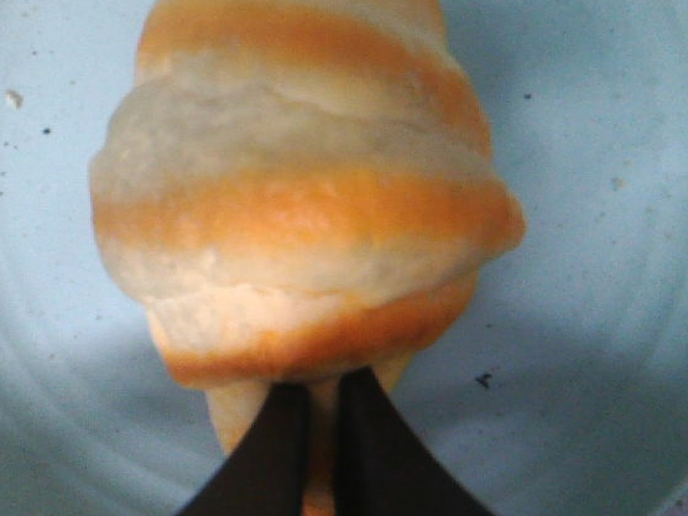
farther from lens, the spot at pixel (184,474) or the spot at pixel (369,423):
spot at pixel (184,474)
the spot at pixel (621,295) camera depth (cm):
14
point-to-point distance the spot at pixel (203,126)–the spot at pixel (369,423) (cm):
5
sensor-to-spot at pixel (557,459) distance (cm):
13
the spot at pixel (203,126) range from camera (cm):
10
